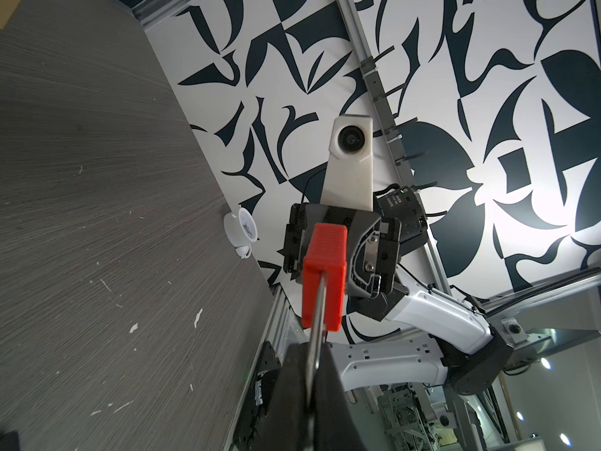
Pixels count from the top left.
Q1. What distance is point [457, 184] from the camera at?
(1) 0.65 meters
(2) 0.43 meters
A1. 1

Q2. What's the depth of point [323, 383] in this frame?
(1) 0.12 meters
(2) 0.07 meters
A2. 2

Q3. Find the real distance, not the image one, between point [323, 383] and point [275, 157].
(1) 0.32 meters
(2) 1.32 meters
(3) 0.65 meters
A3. 3

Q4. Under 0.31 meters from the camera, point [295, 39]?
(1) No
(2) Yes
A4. 1

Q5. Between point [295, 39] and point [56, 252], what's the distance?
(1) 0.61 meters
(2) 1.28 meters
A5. 1

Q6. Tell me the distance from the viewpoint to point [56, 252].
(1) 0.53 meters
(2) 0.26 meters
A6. 2

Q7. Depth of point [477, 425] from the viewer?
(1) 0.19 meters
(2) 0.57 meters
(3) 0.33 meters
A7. 2

